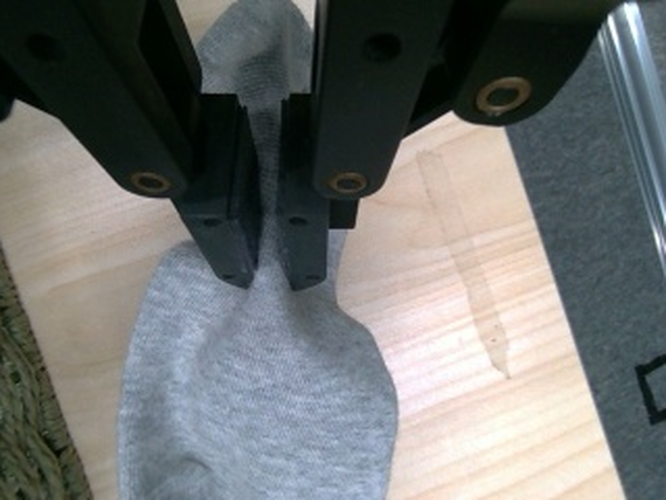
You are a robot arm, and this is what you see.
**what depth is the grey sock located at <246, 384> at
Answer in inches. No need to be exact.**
4 inches

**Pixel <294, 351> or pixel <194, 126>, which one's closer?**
pixel <194, 126>

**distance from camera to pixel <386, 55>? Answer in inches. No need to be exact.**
2 inches

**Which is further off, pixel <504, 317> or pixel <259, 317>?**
pixel <504, 317>

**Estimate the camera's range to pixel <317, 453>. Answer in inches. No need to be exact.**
4 inches

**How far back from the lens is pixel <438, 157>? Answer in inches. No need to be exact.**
7 inches

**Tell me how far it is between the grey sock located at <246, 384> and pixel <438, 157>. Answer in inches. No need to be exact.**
4 inches

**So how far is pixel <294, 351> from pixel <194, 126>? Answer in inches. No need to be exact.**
2 inches

